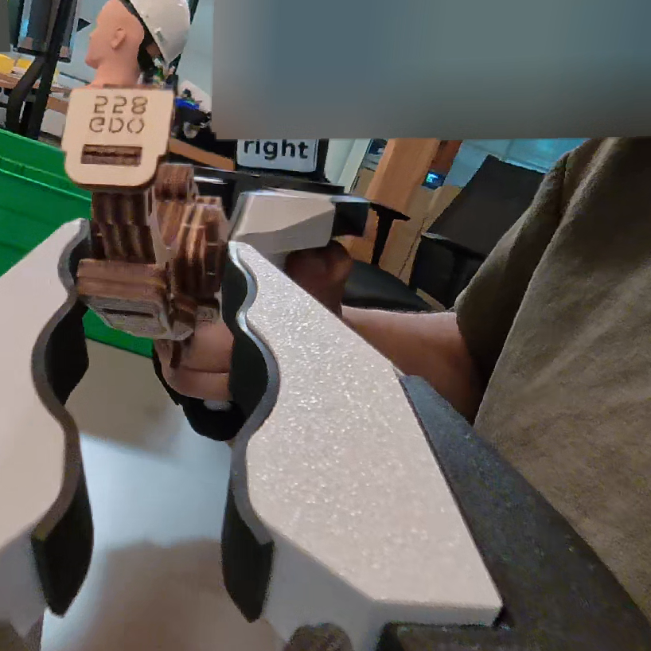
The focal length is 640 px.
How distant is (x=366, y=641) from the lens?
6.8 cm

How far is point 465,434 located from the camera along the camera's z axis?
0.298ft

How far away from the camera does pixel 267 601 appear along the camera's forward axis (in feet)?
0.249

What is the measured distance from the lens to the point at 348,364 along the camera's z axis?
0.098 m

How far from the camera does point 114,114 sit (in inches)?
4.26

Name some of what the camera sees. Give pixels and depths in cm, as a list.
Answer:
- pale flat plate [118, 142]: 10.8 cm
- layered wooden model [149, 246]: 12.3 cm

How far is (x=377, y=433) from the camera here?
0.288 ft
